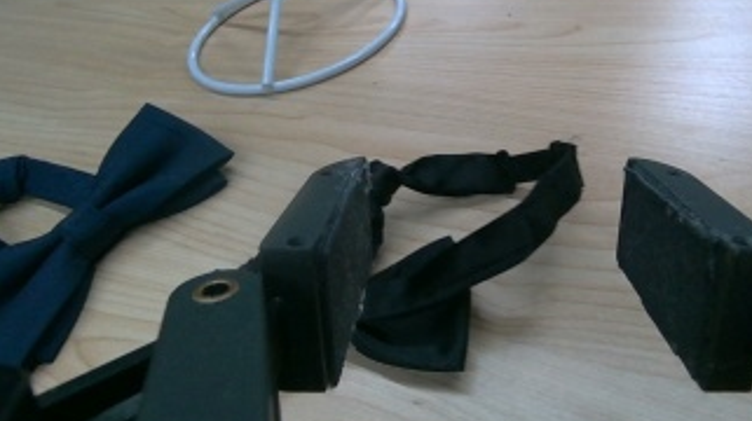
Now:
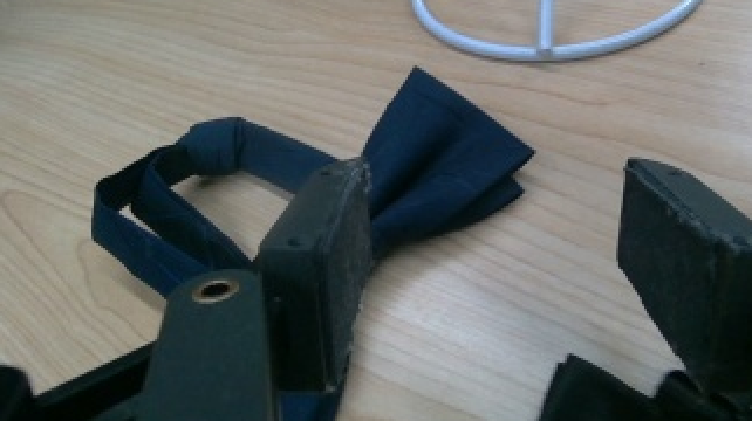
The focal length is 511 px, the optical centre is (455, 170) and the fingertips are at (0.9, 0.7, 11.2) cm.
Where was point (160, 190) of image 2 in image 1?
out of view
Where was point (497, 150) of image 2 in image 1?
[204, 154]
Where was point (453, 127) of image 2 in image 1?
[172, 141]
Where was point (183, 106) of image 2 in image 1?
out of view
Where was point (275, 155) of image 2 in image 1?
[51, 180]
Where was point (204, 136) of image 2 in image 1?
out of view
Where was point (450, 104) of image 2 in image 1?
[171, 125]
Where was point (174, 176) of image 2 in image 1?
out of view
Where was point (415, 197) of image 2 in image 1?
[138, 191]
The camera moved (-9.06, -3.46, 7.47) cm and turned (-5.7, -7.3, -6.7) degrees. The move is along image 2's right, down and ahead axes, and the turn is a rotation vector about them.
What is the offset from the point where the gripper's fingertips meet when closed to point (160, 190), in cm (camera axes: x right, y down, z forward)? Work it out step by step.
Same point in image 1: out of view, so can't triangulate
Estimated depth ≈ 16.6 cm
Right of the camera = (x - centre x) * depth / focal length = (160 - 455) * 16.6 / 511 = -9.6 cm
Down from the camera = (y - centre y) * depth / focal length = (190 - 170) * 16.6 / 511 = 0.6 cm
From the fingertips = (right, down, depth) - fingertips = (-9.6, 0.6, 16.6) - (0.9, 0.7, 11.2) = (-10.5, -0.1, 5.4) cm
Between the fingers? no
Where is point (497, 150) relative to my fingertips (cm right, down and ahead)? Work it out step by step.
Same point in image 1: (204, 154)
Lens distortion: small
Without the rotation = (204, 154) rotated by (5.7, 7.3, 6.7) degrees = (284, 81)
Shift in x = 284 - 497 = -213 px
Pixels from centre = 284 - 455 = -171 px
Depth = (focal length * move right - pixels from centre * move ahead) / shift = (511 * (-9.06) - (-171) * 7.47) / (-213) = (-4629.66 - (-1277.37)) / (-213) = -3352.29 / (-213) = 15.7 cm
Right of the camera = (x - centre x) * depth / focal length = (497 - 455) * 15.7 / 511 = 1.3 cm
Down from the camera = (y - centre y) * depth / focal length = (150 - 170) * 15.7 / 511 = -0.6 cm
From the fingertips = (right, down, depth) - fingertips = (1.3, -0.6, 15.7) - (0.9, 0.7, 11.2) = (0.4, -1.3, 4.5) cm
Between the fingers? no
